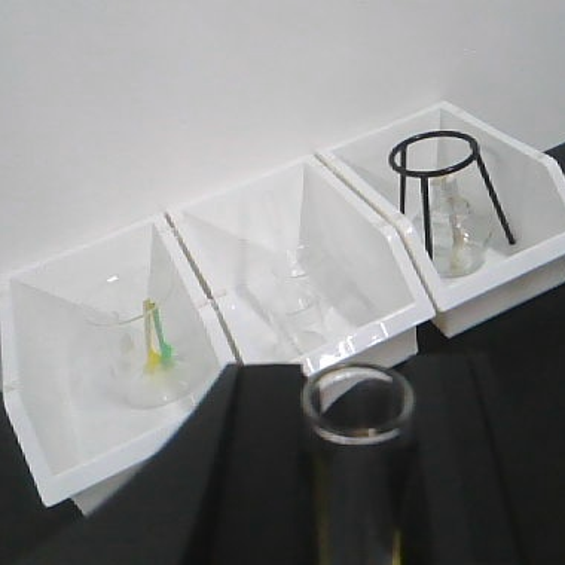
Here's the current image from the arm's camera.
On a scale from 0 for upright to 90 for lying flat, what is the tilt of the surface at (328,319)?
85 deg

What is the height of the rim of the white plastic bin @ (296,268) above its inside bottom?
104 mm

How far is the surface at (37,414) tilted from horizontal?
85 deg

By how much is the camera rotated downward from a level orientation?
35 deg

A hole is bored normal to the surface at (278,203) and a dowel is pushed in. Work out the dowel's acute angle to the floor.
6 deg

